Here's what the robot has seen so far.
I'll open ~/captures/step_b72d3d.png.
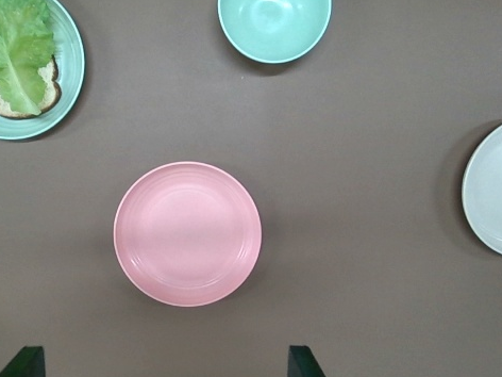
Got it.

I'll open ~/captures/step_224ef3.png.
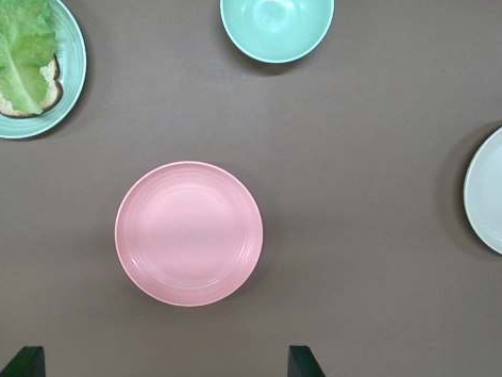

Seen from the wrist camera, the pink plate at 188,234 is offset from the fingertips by 0.3 centimetres right.
